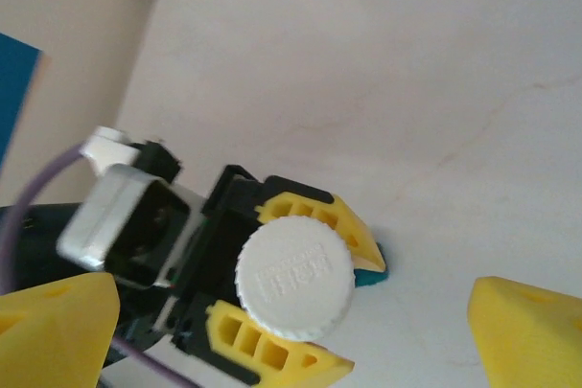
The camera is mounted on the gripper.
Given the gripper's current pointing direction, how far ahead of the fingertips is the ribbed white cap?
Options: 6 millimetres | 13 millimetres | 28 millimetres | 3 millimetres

28 millimetres

